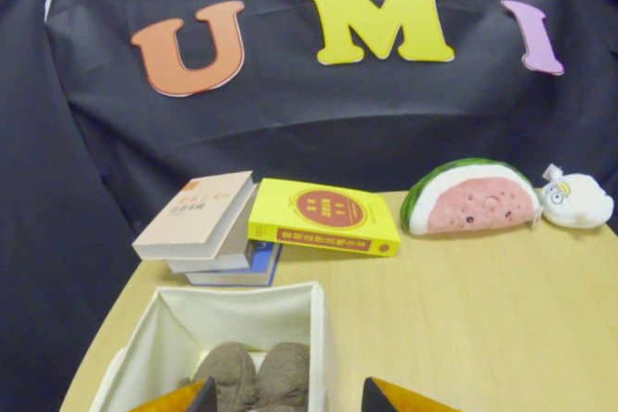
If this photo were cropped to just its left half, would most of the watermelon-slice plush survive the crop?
No.
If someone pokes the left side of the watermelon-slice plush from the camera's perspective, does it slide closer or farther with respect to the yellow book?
Farther.
